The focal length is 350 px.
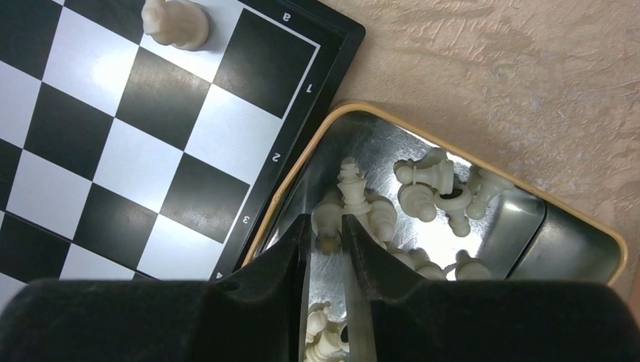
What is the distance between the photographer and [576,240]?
15.6cm

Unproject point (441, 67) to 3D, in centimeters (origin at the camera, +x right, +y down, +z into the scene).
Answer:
(5.3, -5.0, 14.9)

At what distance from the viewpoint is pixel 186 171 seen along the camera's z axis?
0.150 meters

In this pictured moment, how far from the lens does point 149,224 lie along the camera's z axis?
0.515ft

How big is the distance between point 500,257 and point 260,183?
0.392 ft

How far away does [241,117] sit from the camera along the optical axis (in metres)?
0.143

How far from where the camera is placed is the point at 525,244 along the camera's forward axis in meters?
0.161

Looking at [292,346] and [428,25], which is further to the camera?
[428,25]

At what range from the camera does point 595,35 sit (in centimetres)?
14.2

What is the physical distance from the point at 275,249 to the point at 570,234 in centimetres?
14.2

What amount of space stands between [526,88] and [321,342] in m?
0.154

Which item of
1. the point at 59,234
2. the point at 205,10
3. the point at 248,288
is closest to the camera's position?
the point at 248,288

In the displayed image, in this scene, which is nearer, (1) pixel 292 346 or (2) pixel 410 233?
(1) pixel 292 346

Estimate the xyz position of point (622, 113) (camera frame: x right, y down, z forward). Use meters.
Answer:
(0.135, -0.030, 0.149)

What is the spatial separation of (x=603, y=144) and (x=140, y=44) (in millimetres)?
205

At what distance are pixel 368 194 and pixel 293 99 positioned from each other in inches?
2.17

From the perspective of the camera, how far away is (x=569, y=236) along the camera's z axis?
157 millimetres

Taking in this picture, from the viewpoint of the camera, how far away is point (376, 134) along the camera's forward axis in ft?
0.504

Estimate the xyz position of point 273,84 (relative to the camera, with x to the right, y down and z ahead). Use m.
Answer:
(-0.018, -0.039, 0.139)

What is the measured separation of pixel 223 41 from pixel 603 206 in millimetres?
187

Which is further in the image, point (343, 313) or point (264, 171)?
point (343, 313)

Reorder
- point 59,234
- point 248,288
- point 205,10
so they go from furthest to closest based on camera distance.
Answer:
point 59,234 → point 205,10 → point 248,288

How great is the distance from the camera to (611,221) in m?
0.161
